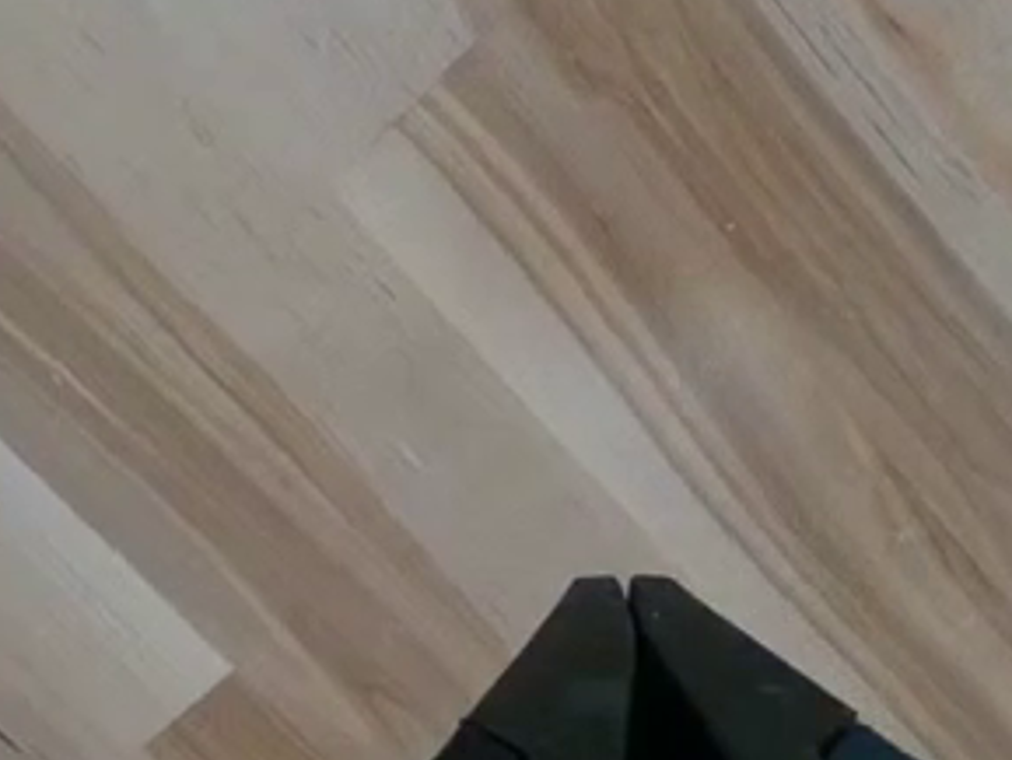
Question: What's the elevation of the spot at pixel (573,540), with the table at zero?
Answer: 0.0 inches

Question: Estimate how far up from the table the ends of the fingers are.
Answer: 4.3 inches

